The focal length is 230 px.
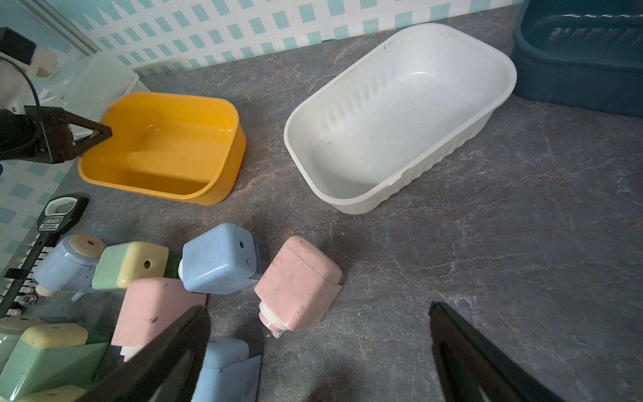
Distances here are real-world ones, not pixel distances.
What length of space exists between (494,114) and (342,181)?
8.06 inches

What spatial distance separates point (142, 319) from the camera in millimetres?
234

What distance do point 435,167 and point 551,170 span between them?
0.110 metres

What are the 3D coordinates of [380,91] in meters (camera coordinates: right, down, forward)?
(0.098, -0.147, 0.345)

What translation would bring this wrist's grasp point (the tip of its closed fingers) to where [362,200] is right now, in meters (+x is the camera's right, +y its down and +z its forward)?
(0.045, -0.045, 0.128)

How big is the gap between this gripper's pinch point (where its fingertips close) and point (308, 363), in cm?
18.6

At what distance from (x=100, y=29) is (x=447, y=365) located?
936mm

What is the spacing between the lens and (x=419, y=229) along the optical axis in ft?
0.842

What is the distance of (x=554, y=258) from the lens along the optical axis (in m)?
0.209

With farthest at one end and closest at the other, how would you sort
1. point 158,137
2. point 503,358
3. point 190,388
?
point 158,137, point 190,388, point 503,358

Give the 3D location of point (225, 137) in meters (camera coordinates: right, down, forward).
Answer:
(-0.167, -0.098, 0.413)

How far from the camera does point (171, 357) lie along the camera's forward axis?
76 mm

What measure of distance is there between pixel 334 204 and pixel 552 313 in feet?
0.690

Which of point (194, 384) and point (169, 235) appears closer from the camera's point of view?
point (194, 384)

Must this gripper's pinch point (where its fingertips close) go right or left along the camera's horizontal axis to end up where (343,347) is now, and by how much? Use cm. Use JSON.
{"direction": "right", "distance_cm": 2.7}

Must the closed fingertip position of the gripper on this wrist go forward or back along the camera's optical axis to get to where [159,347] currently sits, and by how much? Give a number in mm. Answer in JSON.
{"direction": "back", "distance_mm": 22}

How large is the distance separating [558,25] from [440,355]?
442mm

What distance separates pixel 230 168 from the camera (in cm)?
34.8

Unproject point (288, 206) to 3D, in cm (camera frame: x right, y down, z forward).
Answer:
(-4.0, 1.6, 32.5)

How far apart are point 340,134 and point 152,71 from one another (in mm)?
697

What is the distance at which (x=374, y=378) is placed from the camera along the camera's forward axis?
21.7cm

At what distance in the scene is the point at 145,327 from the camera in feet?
0.757

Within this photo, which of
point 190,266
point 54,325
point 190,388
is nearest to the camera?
point 190,388

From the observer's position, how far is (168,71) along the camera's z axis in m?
0.672

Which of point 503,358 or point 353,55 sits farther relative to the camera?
point 353,55

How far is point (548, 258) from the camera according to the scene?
21.1 cm

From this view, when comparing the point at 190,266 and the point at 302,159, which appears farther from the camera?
the point at 302,159
